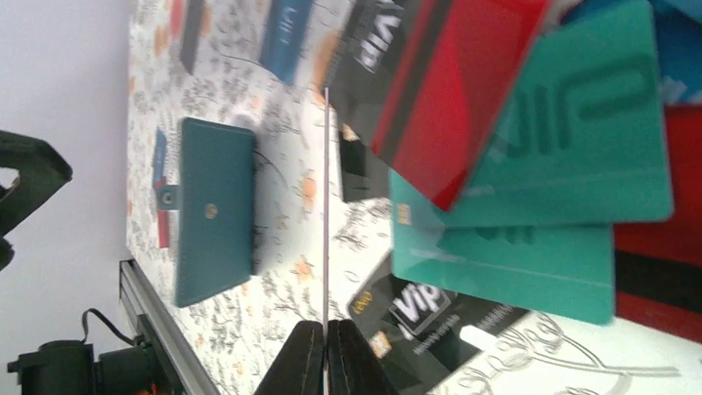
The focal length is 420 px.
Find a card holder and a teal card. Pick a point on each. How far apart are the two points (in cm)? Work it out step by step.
Card holder: at (210, 199), depth ≈ 25.1 cm
Teal card: at (536, 268), depth ≈ 12.4 cm
Gap in the image plane ≈ 13.2 cm
Depth gap = 25.1 − 12.4 = 12.7 cm
Straight-line distance = √(gap in the image plane² + depth gap²) = √(13.2² + 12.7²) = 18.3 cm
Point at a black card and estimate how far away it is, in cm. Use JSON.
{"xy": [412, 317], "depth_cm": 17.2}
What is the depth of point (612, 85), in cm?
10.5
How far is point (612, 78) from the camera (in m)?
0.105
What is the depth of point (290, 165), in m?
0.254
